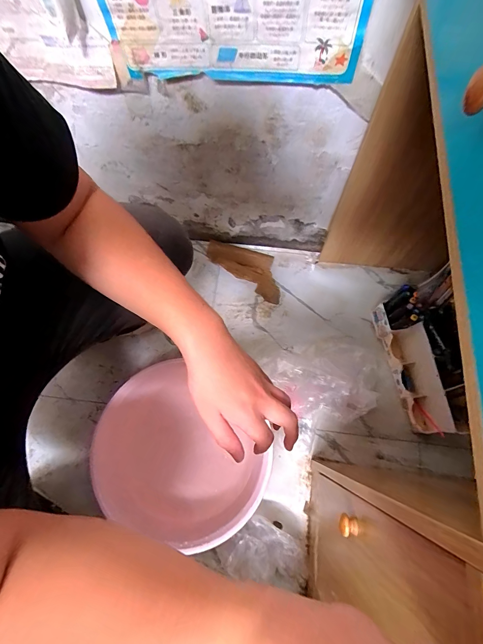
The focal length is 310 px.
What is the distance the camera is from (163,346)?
83.7 cm

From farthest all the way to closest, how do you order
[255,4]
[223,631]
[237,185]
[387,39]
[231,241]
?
[231,241] → [237,185] → [387,39] → [255,4] → [223,631]

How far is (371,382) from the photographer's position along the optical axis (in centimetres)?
78.1

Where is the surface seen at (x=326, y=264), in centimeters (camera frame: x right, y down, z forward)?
(24.5, -16.4, 88.9)

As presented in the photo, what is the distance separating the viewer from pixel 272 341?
828 millimetres

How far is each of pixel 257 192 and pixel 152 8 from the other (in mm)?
359

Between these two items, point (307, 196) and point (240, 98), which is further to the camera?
point (307, 196)

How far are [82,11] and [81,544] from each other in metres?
0.635

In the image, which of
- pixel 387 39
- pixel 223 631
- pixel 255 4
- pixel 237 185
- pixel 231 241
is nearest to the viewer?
pixel 223 631

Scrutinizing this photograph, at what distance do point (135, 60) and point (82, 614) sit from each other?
0.658m

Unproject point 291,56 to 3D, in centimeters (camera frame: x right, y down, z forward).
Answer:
(7.2, -38.3, 44.6)

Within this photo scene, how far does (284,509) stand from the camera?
0.686 meters

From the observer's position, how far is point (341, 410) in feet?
2.294

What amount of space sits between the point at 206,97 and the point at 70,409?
749 millimetres

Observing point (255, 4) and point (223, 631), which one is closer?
point (223, 631)

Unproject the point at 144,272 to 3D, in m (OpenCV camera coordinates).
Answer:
(-0.112, -0.057, 0.357)

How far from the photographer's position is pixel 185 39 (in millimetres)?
444

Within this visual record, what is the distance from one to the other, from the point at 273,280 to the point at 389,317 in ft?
1.028

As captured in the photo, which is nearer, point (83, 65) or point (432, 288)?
point (83, 65)

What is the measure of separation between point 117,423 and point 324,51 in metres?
0.768

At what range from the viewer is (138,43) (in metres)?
0.453

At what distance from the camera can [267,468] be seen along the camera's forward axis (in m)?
0.620

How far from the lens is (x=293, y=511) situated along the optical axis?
2.273 ft
